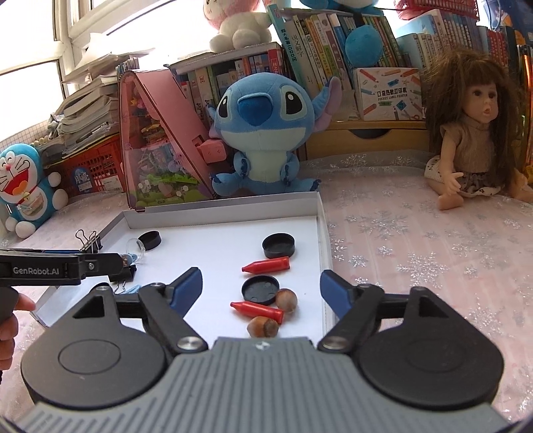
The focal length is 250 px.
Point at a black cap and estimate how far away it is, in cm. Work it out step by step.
Pixel: (276, 245)
Opposite edges: (262, 247), (294, 244)
Apparent span = √((294 - 262)² + (247 - 244)²) = 32 px
True span ≈ 3.4 cm
Distance from the camera = focal length · true span / apparent span = 250 · 3.4 / 32 = 26.6 cm
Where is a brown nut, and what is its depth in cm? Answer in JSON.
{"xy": [262, 326], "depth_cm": 16.8}
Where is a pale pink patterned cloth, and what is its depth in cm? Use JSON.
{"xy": [391, 238], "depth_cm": 25.0}
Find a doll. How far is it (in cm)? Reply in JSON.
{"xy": [456, 116], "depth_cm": 26.6}
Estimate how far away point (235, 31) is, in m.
0.411
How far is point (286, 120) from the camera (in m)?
0.315
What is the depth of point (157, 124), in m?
0.361
